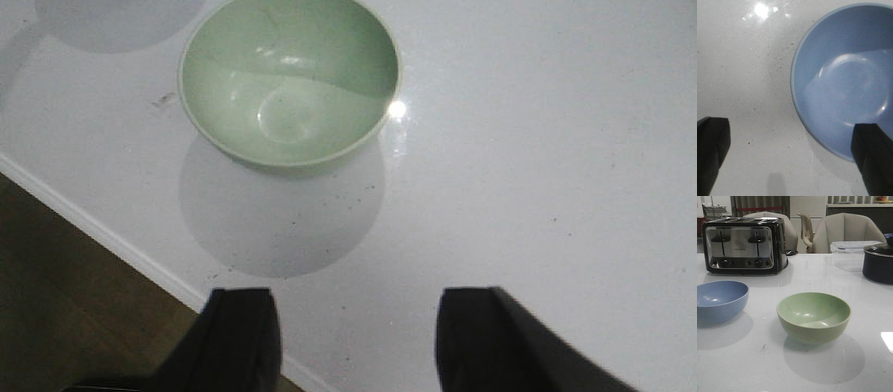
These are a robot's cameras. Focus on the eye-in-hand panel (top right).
The distance separating the spot at pixel column 784, row 178 and the blue bowl seen at column 859, row 77 is roughly 14.0 centimeters.
From the look of it, the blue bowl seen at column 859, row 77 is 23.0 centimeters from the camera.
The segment joining the spot at pixel column 785, row 108 and the spot at pixel column 823, row 142 has a length of 7.5 centimeters.
The spot at pixel column 823, row 142 has a depth from the camera of 16.9 centimeters.
The estimated depth of the spot at pixel column 716, row 31 from the camera is 24.0 centimeters.
